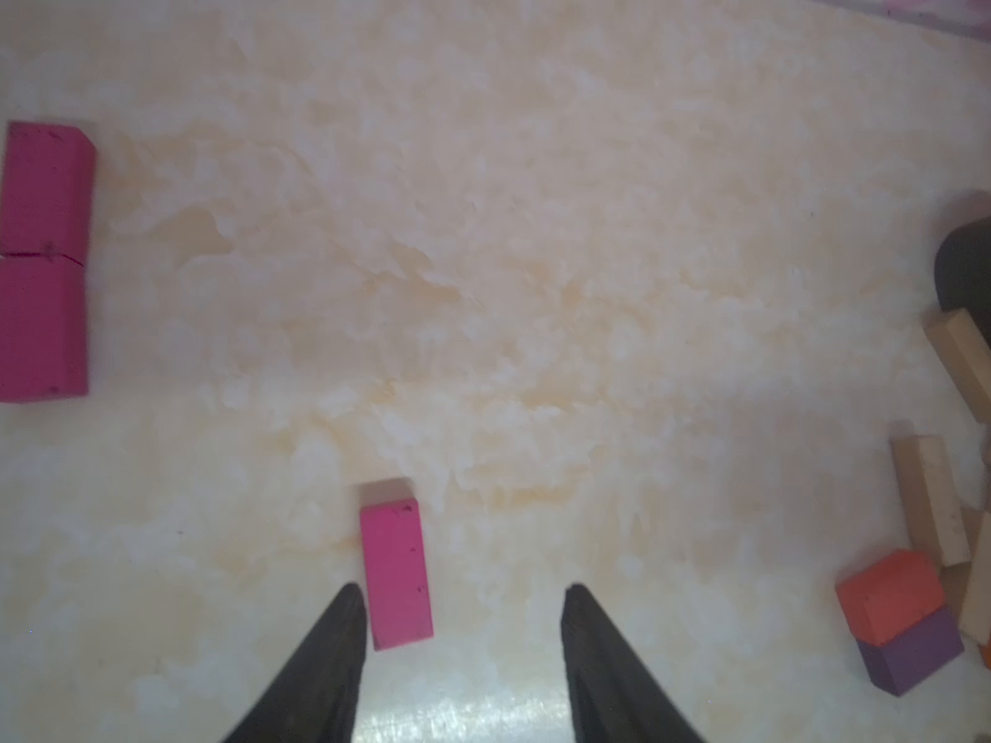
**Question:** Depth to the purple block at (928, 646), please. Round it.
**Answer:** 25 cm, roughly.

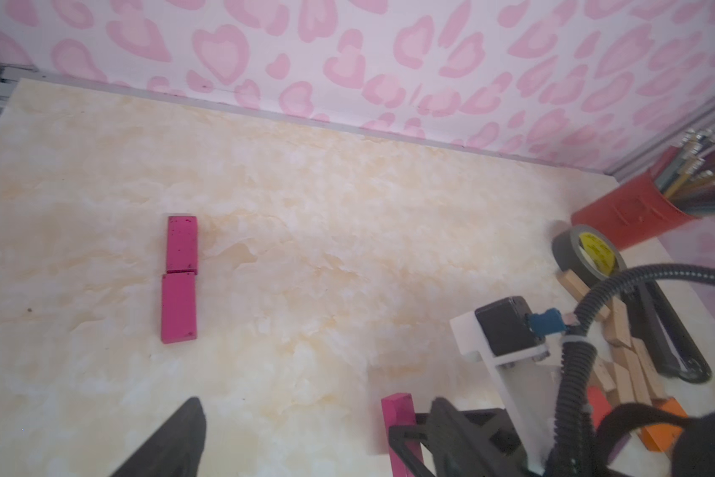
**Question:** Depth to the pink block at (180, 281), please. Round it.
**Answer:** 28 cm, roughly.

